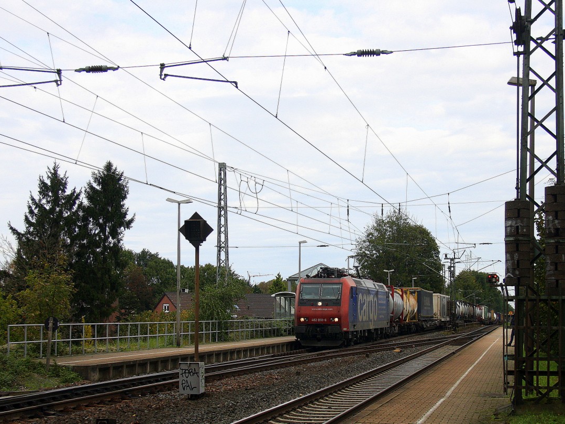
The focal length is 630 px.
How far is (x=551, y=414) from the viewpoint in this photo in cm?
1033

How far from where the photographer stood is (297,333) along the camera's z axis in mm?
28288

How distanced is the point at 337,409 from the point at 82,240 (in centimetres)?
4575

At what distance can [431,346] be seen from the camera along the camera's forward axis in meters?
29.1

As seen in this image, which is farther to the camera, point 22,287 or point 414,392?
point 22,287

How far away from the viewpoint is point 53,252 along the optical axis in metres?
45.2

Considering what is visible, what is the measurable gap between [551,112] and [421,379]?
25.6 ft

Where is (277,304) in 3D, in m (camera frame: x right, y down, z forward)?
(-0.31, 6.11, 41.65)

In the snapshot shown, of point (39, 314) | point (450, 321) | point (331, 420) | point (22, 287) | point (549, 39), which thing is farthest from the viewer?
point (450, 321)

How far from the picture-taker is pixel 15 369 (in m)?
15.9

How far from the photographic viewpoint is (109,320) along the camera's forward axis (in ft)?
213

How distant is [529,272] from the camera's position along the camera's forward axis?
11273 mm

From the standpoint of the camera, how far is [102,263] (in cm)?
5371

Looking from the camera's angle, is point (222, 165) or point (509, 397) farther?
point (222, 165)

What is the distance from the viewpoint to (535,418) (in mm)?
10035

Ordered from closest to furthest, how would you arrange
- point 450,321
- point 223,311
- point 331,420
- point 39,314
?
point 331,420
point 39,314
point 223,311
point 450,321

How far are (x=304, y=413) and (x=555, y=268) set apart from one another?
16.9ft

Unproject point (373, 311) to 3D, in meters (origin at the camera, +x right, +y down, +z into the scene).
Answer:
(4.81, 5.26, 33.45)

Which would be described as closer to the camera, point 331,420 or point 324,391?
point 331,420

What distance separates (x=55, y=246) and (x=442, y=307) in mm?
33944

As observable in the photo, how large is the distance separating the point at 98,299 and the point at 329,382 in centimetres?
4026

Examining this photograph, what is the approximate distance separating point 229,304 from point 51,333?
15.1 m

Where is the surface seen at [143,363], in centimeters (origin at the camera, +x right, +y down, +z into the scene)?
(-411, 448, 1861)
